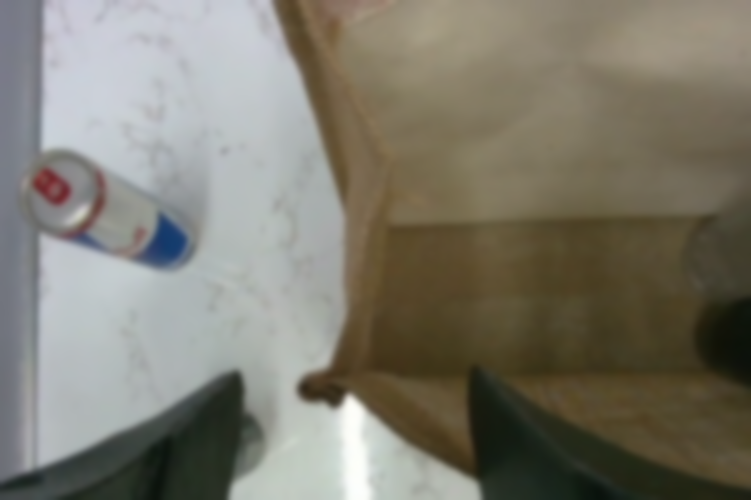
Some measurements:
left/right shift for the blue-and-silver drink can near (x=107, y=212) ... left by 5.9 in
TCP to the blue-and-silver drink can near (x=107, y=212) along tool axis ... 6.6 in
